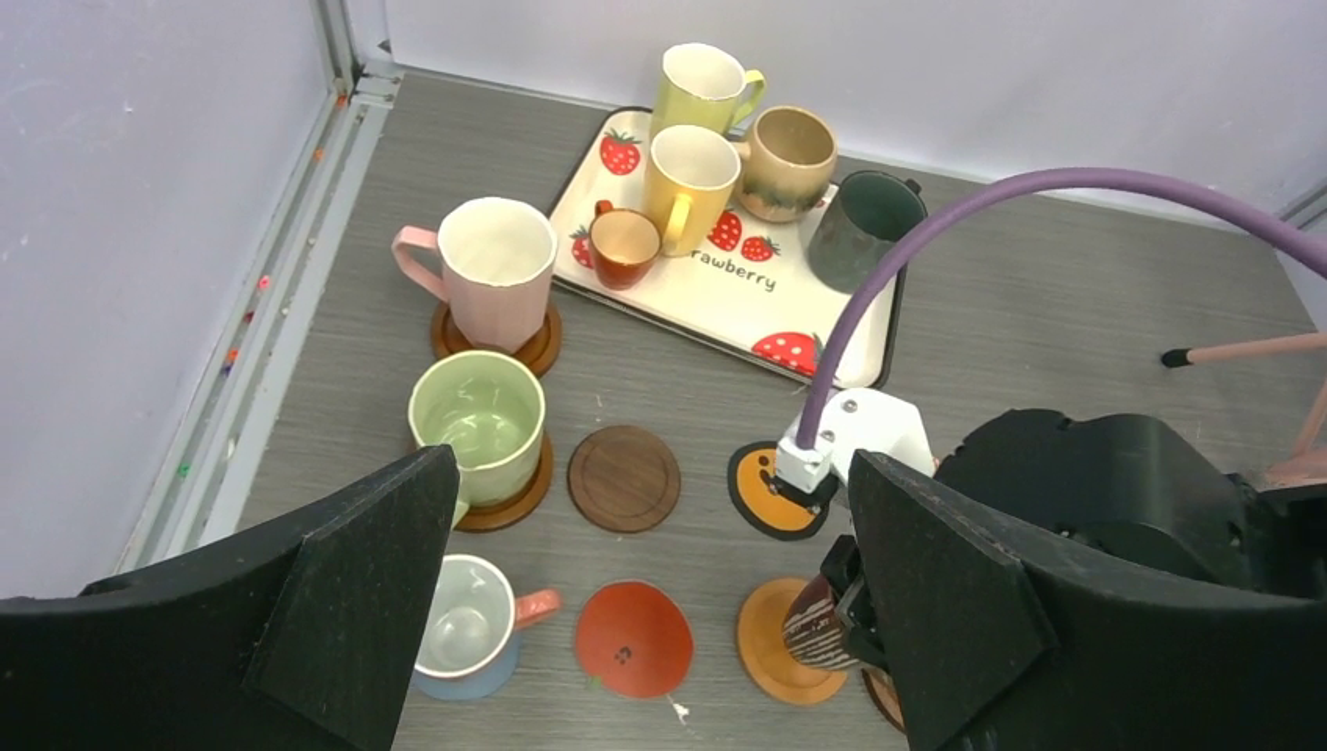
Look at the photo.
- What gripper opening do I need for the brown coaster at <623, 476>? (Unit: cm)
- 8.9 centimeters.
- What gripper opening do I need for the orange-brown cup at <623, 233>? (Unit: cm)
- 6.1 centimeters.
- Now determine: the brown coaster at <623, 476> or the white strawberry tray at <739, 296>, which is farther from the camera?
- The white strawberry tray.
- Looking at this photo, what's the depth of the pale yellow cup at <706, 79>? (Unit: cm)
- 65.8 centimeters.
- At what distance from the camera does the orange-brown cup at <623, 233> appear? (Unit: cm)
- 59.6 centimeters.
